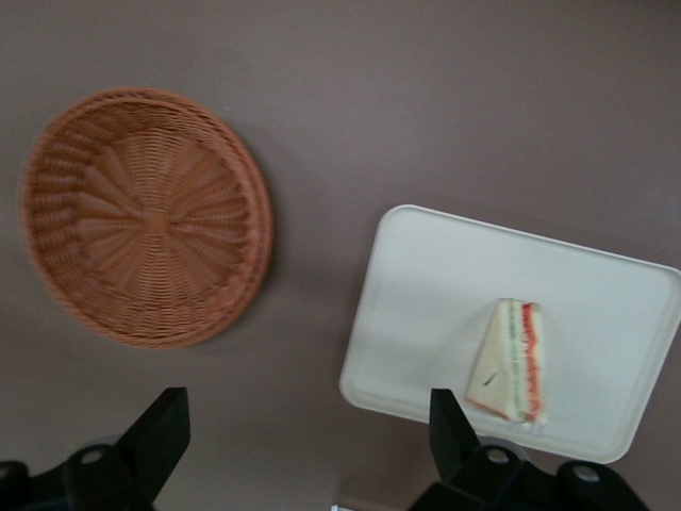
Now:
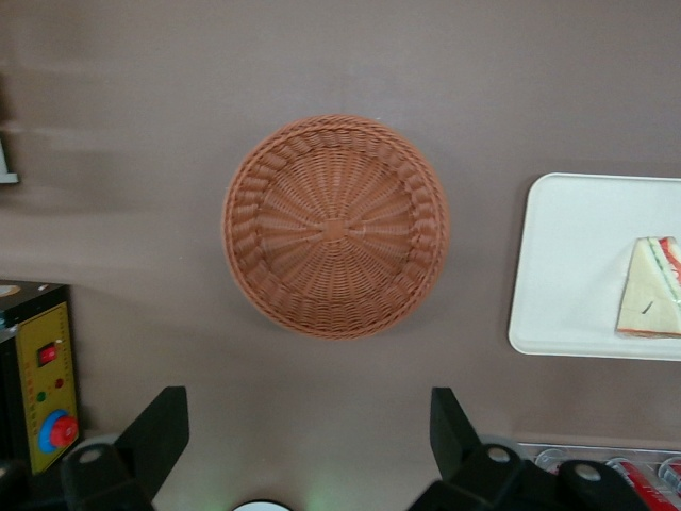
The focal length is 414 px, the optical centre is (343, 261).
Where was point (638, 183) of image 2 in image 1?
[507, 235]
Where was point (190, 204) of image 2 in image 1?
[9, 164]
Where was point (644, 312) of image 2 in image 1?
[486, 384]
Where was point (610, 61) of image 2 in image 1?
[488, 92]
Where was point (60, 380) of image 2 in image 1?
out of view
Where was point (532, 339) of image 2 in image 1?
[370, 391]
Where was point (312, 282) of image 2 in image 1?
[128, 277]
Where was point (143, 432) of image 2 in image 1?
on the gripper
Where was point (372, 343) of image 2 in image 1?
[191, 360]
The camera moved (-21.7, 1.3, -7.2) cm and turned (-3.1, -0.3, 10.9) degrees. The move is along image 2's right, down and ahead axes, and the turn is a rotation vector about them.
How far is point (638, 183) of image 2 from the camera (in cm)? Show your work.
Same point in image 1: (507, 235)
Lens distortion: small
With the camera's turn undone = (507, 235) rotated by (3.1, 0.3, -10.9) degrees = (501, 181)
Shift in x = 501 - 638 = -137 px
Pixels from centre = 501 - 343 = 158 px
Depth = (focal length * move right - pixels from centre * move ahead) / shift = (414 * (-21.7) - 158 * (-7.2)) / (-137) = (-8983.8 - (-1137.6)) / (-137) = -7846.2 / (-137) = 57.3 cm
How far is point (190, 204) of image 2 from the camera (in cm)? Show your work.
Same point in image 1: (9, 164)
Lens distortion: small
With the camera's turn undone = (9, 164) rotated by (3.1, 0.3, -10.9) degrees = (-5, 206)
Shift in x = -5 - 190 = -195 px
Pixels from centre = -5 - 343 = -348 px
Depth = (focal length * move right - pixels from centre * move ahead) / shift = (414 * (-21.7) - (-348) * (-7.2)) / (-195) = (-8983.8 - 2505.6) / (-195) = -11489.4 / (-195) = 58.9 cm
